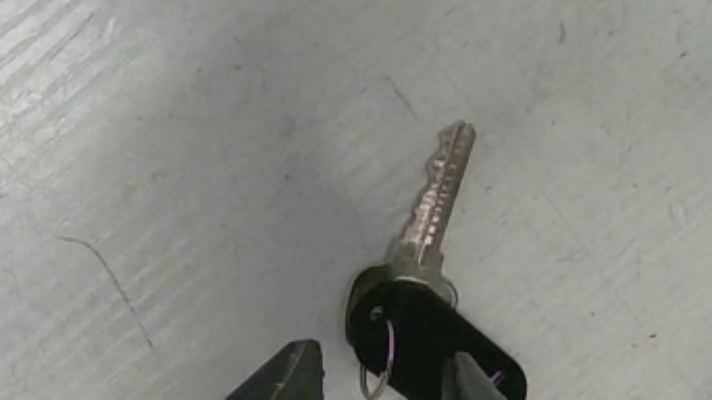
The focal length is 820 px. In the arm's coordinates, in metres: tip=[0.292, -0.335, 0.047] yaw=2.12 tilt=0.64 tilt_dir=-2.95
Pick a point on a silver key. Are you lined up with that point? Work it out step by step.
Silver key: pixel (417, 251)
Where the gripper would land if lowered vertically: (353, 318)
Gap right in the picture ≈ 0.015 m
Gap up in the picture ≈ 0.013 m
Picture right, in the arm's axes = (cos(yaw), sin(yaw)) = (cos(2.12), sin(2.12)) = (-0.522, 0.853)
Picture up, in the arm's axes = (-sin(yaw), cos(yaw)) = (-0.853, -0.522)
Move = gap right · picture right + gap up · picture up = 0.015 · (-0.522, 0.853) + 0.013 · (-0.853, -0.522) = (-0.019, 0.006) m
Goal = tip + move = (0.292, -0.335) + (-0.019, 0.006) = (0.273, -0.329) m
Distance to move = √((-0.019)² + 0.006²) = 0.01992 m
Lined up (within 0.02 m)? 0.01992 < 0.02, so yes
